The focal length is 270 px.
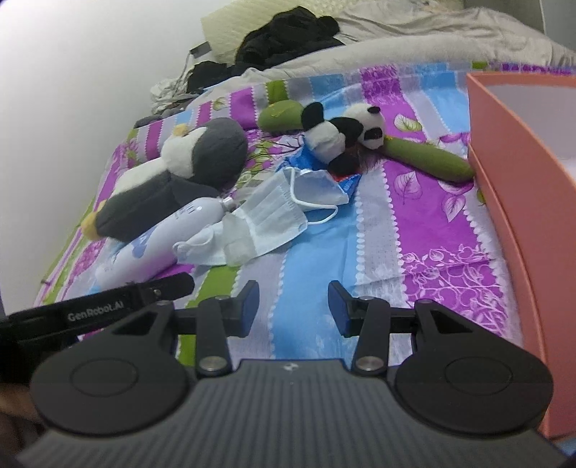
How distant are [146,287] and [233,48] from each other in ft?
6.31

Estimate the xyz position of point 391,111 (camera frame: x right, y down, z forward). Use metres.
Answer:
(0.169, -0.193, 0.405)

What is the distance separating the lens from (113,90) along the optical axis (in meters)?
1.22

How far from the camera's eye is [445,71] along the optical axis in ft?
1.33

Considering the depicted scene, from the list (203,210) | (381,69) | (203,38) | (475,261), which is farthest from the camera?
(203,38)

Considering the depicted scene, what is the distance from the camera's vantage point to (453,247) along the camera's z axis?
0.683 feet

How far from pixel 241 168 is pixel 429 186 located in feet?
0.95

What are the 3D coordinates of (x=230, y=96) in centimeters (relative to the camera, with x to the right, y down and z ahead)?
(-15.2, -31.6, 59.4)

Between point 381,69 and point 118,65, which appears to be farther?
point 118,65

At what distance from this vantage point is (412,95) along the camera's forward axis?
0.42m

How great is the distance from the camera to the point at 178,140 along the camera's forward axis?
39.2 cm

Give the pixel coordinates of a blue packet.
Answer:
(342,181)

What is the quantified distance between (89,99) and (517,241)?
5.734 ft

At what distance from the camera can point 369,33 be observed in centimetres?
71.6

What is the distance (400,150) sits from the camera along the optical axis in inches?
12.07

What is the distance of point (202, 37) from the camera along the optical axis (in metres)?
1.57

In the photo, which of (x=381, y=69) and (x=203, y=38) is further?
(x=203, y=38)

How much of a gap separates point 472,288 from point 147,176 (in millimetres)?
439
